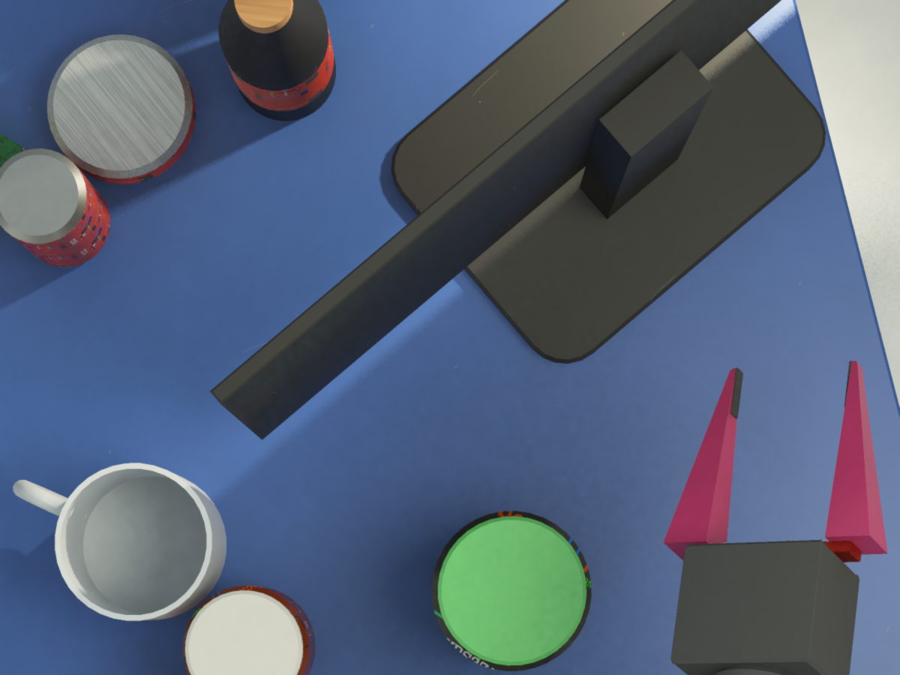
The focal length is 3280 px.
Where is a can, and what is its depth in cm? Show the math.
Pixel: (121, 109)
Endpoints: (69, 56), (175, 162)
Span in pixels = sqrt((175 - 69)^2 + (162 - 56)^2) = 150 px
Physical span ≈ 8.7 cm
Distance = focal length * physical span / span in pixels = 3280 * 8.7 / 150 = 190.2 cm
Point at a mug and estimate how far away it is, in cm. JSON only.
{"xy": [135, 541], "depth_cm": 192.3}
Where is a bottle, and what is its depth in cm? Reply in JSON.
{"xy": [279, 55], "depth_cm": 178.2}
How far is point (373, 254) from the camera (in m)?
1.527
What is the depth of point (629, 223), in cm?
193.2
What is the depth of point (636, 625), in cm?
192.2
